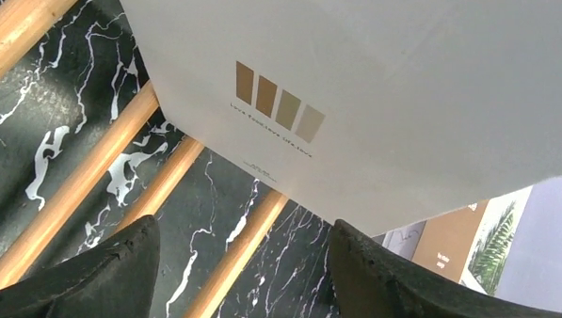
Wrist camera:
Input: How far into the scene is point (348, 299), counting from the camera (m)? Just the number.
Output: 0.117
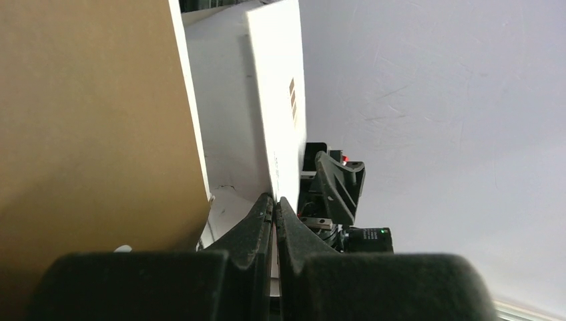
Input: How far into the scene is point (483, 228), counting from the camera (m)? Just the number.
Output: 0.598
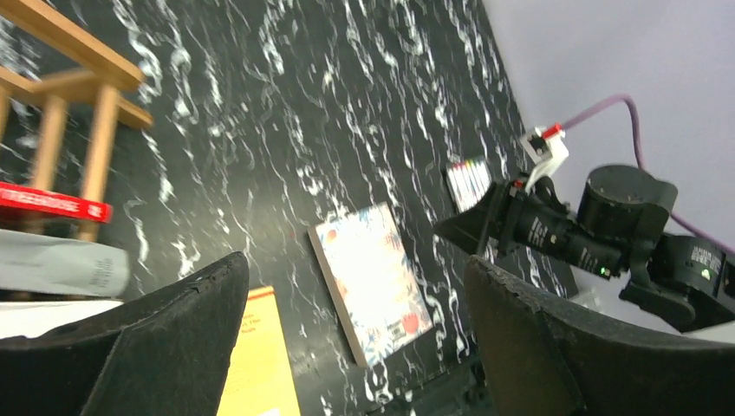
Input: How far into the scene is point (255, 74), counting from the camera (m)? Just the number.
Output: 0.537
